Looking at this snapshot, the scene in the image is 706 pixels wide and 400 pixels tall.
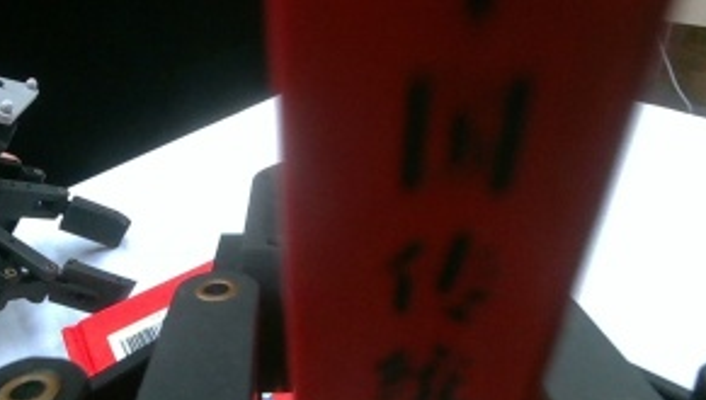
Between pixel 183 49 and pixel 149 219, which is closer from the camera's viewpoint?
pixel 149 219

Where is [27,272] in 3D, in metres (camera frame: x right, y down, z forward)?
(-0.165, 0.037, 0.251)

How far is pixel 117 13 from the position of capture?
3.303ft

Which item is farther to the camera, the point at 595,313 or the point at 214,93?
the point at 214,93

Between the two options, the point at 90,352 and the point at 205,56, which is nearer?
the point at 90,352

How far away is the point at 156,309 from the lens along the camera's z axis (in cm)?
25.6

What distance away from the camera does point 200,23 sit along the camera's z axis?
1.153 meters

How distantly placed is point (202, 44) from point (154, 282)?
0.993 m

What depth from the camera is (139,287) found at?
0.995 feet

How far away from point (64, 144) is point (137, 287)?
0.888 m

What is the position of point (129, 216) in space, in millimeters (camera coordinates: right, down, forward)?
(-158, 12, 359)

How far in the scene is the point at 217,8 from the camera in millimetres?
1171

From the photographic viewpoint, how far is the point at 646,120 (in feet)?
1.377

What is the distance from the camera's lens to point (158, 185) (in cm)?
38.9

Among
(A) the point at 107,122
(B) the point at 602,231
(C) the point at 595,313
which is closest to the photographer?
(C) the point at 595,313

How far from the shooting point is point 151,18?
1.062 meters

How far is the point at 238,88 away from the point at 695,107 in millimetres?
1448

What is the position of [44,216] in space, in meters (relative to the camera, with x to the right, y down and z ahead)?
(-0.191, 0.011, 0.308)

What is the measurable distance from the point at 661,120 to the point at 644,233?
145 millimetres

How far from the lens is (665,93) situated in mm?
1825

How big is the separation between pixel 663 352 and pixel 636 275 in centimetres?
4.9

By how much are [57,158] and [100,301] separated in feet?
2.978

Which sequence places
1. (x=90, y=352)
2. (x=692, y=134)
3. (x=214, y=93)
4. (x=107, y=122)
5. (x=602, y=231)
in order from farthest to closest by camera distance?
(x=214, y=93) → (x=107, y=122) → (x=692, y=134) → (x=602, y=231) → (x=90, y=352)
